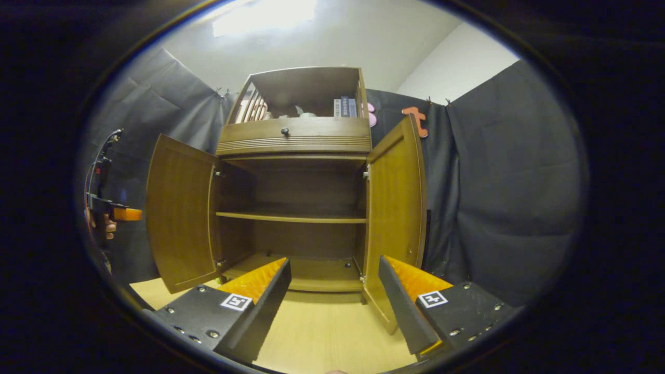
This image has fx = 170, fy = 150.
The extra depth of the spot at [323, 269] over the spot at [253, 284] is 58.2 cm.
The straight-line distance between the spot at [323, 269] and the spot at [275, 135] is 65.5 cm.
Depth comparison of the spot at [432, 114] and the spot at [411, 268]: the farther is the spot at [432, 114].
